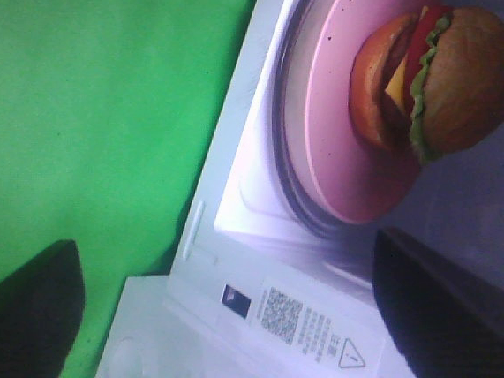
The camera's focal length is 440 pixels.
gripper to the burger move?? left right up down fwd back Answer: right by 13.2 centimetres / up by 1.1 centimetres / forward by 18.6 centimetres
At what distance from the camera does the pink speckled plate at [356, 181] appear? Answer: roughly 34.9 centimetres
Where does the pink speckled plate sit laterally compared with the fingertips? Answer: right by 10.6 centimetres
